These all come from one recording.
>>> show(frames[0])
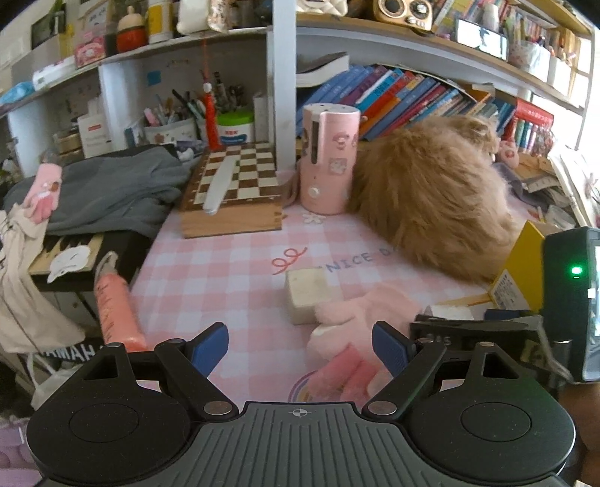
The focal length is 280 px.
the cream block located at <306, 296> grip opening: 5 cm
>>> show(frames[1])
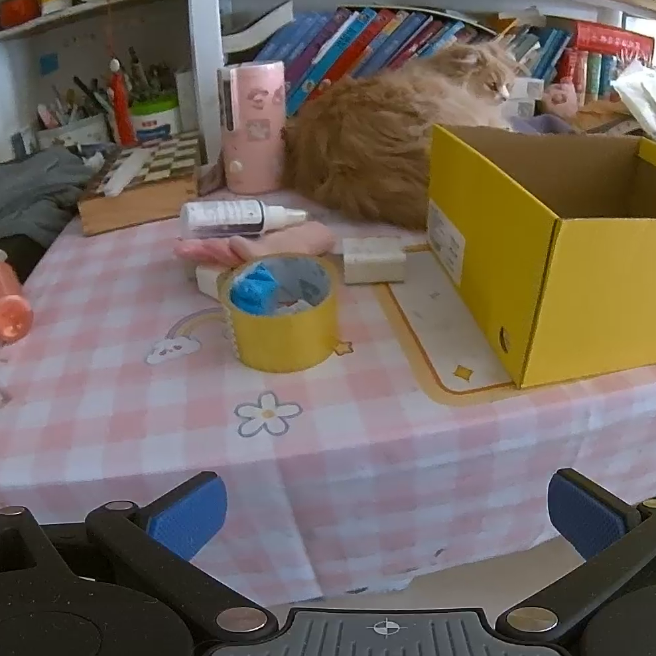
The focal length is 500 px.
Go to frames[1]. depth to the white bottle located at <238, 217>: 41 cm
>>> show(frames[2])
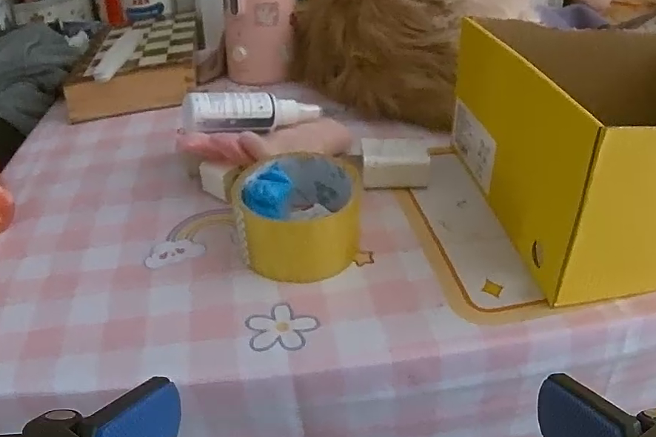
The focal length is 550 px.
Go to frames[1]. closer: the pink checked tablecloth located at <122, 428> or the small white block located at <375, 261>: the pink checked tablecloth
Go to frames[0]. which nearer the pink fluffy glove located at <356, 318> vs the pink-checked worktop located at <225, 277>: the pink fluffy glove
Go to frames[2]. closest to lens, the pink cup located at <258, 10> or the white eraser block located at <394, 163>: the white eraser block
